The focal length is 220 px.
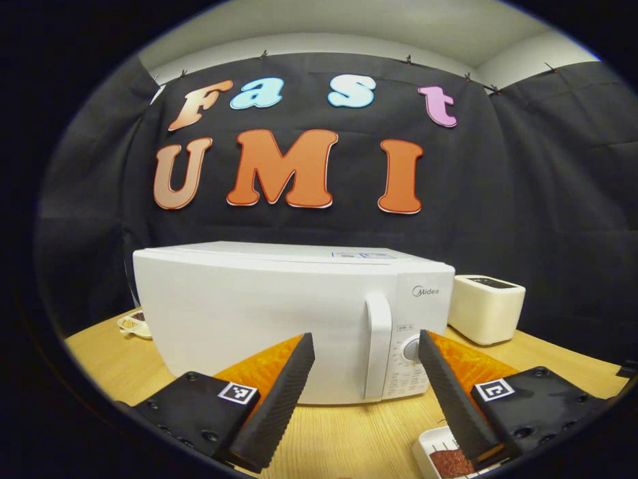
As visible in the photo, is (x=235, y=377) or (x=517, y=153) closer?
(x=235, y=377)

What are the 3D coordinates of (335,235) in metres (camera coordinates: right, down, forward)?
(0.054, -0.016, 0.744)

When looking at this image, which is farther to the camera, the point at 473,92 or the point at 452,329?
the point at 473,92

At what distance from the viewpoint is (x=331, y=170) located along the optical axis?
0.73m

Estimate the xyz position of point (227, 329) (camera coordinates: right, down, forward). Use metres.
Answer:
(-0.102, 0.107, 0.203)

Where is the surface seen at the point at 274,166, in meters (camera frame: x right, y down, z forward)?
(-0.166, -0.287, 0.725)

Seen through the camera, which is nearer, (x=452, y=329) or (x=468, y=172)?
(x=452, y=329)

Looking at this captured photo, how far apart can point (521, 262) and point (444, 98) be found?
951 millimetres

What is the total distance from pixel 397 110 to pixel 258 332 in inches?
37.97

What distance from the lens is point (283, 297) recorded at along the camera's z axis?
0.644ft

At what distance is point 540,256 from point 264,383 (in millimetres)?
898

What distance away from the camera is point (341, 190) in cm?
73.9

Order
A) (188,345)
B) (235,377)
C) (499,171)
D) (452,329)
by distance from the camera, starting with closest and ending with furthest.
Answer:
1. (235,377)
2. (188,345)
3. (452,329)
4. (499,171)

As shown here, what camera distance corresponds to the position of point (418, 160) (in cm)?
74.1

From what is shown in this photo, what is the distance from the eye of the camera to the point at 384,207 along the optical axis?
2.433ft

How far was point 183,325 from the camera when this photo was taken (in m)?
0.21

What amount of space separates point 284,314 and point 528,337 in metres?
0.60

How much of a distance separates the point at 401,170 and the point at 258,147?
54.0 cm

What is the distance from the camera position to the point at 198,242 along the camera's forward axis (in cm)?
74.1

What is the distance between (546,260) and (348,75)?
3.908 feet

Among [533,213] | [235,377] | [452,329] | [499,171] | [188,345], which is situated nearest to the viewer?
[235,377]

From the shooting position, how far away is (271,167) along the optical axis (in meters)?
0.72

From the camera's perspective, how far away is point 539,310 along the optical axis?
0.44 meters
